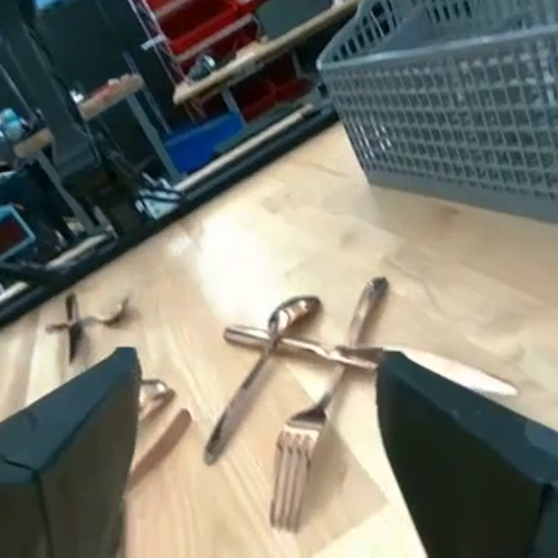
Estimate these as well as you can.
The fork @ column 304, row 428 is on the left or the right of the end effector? right
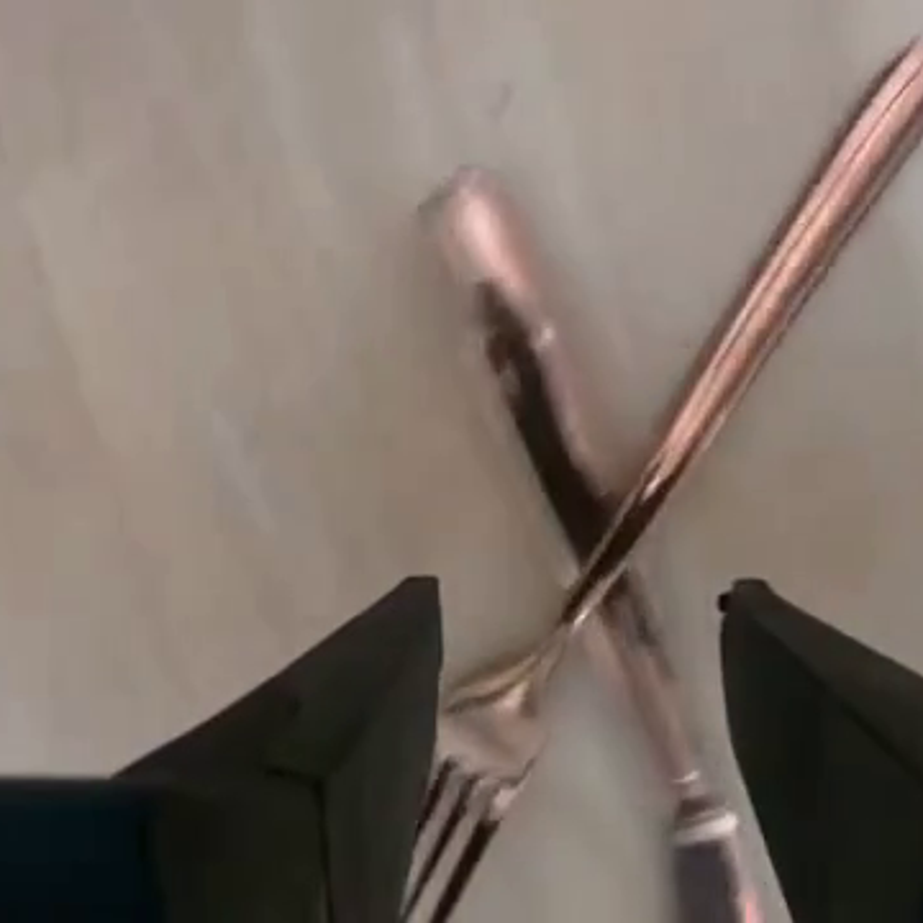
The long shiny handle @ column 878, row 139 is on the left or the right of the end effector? right
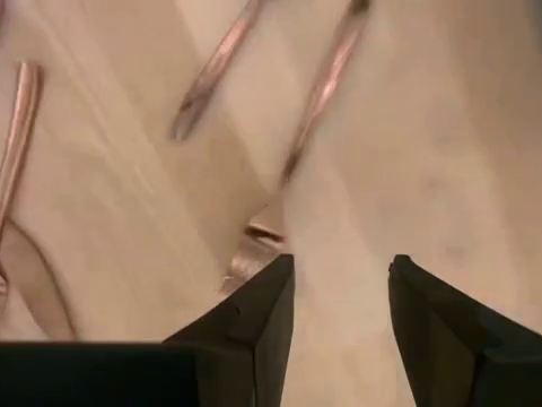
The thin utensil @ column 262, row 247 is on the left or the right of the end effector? left
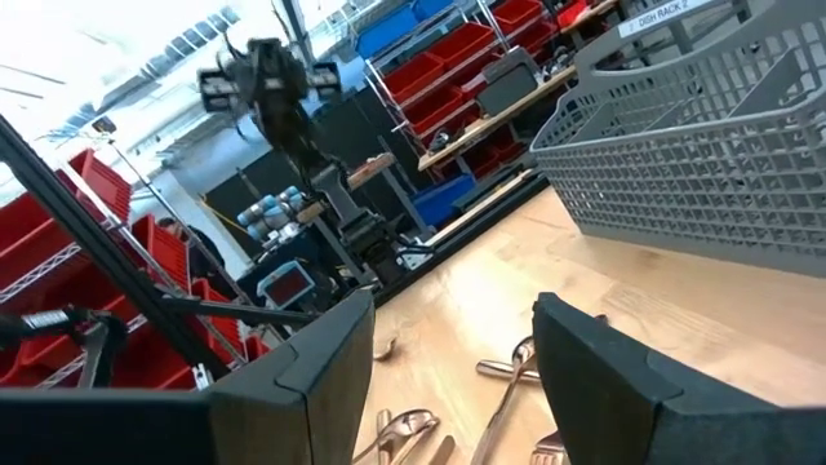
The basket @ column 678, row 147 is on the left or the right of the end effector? right
